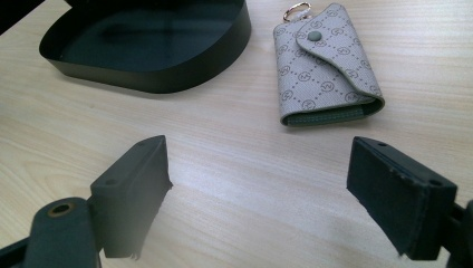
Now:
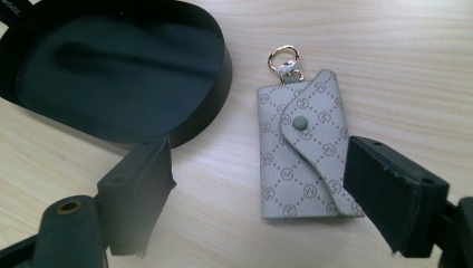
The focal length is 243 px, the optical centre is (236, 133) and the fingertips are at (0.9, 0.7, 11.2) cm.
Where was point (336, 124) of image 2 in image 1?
[348, 35]
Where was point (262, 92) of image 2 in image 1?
[279, 27]
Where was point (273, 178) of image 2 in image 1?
[291, 82]
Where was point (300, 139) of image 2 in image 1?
[315, 47]
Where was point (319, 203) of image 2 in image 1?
[337, 94]
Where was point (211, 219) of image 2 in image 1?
[229, 135]
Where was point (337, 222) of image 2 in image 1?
[357, 124]
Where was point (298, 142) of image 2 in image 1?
[313, 48]
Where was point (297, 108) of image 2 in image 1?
[311, 28]
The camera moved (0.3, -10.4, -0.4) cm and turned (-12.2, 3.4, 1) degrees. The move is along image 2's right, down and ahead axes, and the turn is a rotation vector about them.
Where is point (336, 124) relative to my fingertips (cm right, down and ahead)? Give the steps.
Match in image 1: (348, 35)
Lens distortion: small
Without the rotation = (348, 35) rotated by (12.2, -3.4, -1) degrees = (341, -30)
Parallax in y = -30 - 124 = -154 px
Pixels from centre = -30 - 133 = -163 px
Depth = (focal length * move down - pixels from centre * move ahead) / parallax = (243 * (-10.4) - (-163) * (-0.4)) / (-154) = (-2527.2 - 65.2) / (-154) = -2592.4 / (-154) = 16.8 cm
Right of the camera = (x - centre x) * depth / focal length = (336 - 236) * 16.8 / 243 = 6.9 cm
Down from the camera = (y - centre y) * depth / focal length = (124 - 133) * 16.8 / 243 = -0.6 cm
Offset = (right, down, depth) - fingertips = (6.9, -0.6, 16.8) - (0.9, 0.7, 11.2) = (6.0, -1.3, 5.6) cm
If I closed now, would that point be between the fingertips? no
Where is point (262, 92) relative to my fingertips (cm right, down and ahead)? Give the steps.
Match in image 1: (279, 27)
Lens distortion: small
Without the rotation = (279, 27) rotated by (12.2, -3.4, -1) degrees = (266, -41)
Parallax in y = -41 - 92 = -133 px
Pixels from centre = -41 - 133 = -174 px
Depth = (focal length * move down - pixels from centre * move ahead) / parallax = (243 * (-10.4) - (-174) * (-0.4)) / (-133) = (-2527.2 - 69.6) / (-133) = -2596.8 / (-133) = 19.5 cm
Right of the camera = (x - centre x) * depth / focal length = (262 - 236) * 19.5 / 243 = 2.1 cm
Down from the camera = (y - centre y) * depth / focal length = (92 - 133) * 19.5 / 243 = -3.3 cm
Offset = (right, down, depth) - fingertips = (2.1, -3.3, 19.5) - (0.9, 0.7, 11.2) = (1.2, -4.0, 8.3) cm
If I closed now, would that point be between the fingertips? no
